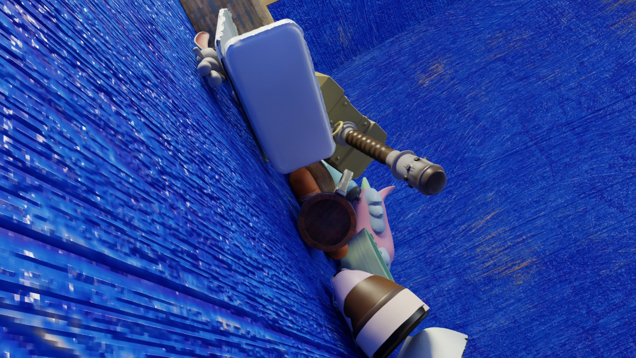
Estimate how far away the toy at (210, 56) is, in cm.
54.1
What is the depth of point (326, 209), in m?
0.629
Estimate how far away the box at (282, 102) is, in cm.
58.0
